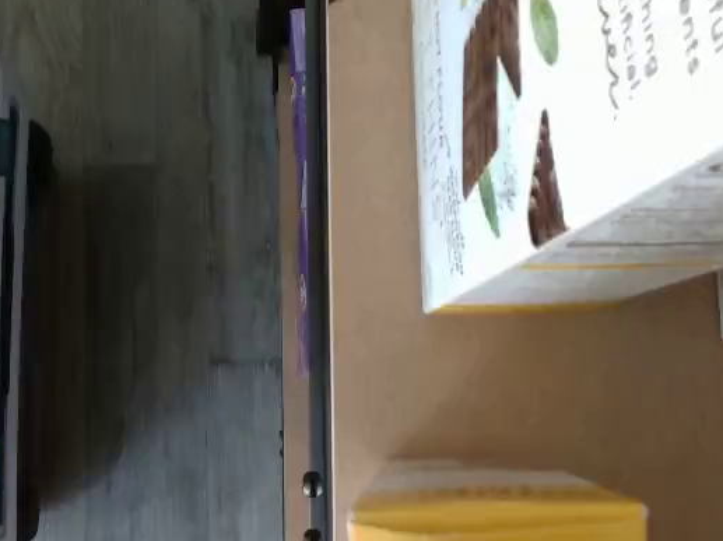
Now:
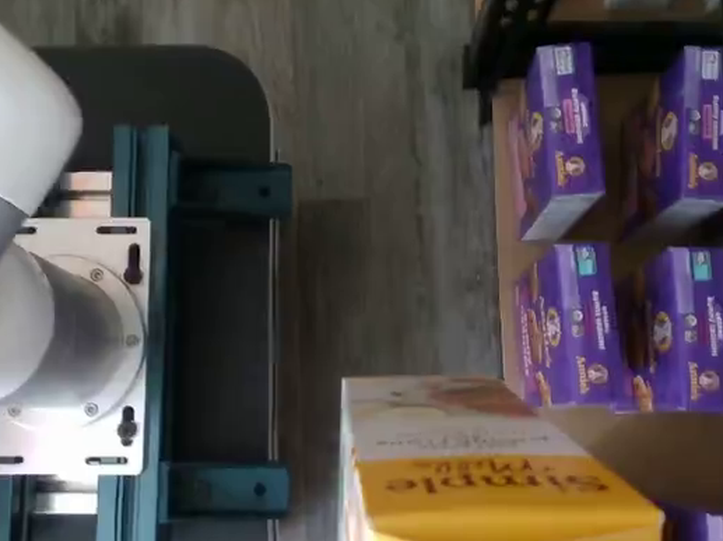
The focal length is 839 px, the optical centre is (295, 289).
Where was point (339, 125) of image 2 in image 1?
[129, 86]
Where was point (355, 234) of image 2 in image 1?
[145, 200]
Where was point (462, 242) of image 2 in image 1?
[253, 210]
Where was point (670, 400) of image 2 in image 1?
hidden
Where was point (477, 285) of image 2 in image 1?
[267, 254]
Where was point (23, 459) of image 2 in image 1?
out of view
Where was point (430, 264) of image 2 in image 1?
[220, 232]
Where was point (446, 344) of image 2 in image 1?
[235, 312]
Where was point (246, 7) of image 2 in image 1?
out of view
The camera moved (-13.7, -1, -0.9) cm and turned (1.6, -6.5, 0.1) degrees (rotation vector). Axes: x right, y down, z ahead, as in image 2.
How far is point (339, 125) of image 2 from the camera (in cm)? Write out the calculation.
Same point in image 1: (129, 86)
Lens distortion: small
Corrected for the turn = (129, 86) rotated by (-1.6, 6.5, -0.1) degrees = (227, 114)
Shift in x = 227 - 339 = -112 px
Pixels from centre = 227 - 295 = -68 px
Depth = (focal length * move right - pixels from centre * move ahead) / shift = (839 * (-13.7) - (-68) * (-0.9)) / (-112) = (-11494.3 - 61.2) / (-112) = -11555.5 / (-112) = 103.2 cm
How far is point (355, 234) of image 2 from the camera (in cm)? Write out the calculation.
Same point in image 1: (145, 200)
Lens distortion: small
Corrected for the turn = (145, 200) rotated by (-1.6, 6.5, -0.1) degrees = (242, 225)
Shift in x = 242 - 355 = -113 px
Pixels from centre = 242 - 295 = -53 px
Depth = (focal length * move right - pixels from centre * move ahead) / shift = (839 * (-13.7) - (-53) * (-0.9)) / (-113) = (-11494.3 - 47.7) / (-113) = -11542 / (-113) = 102.1 cm
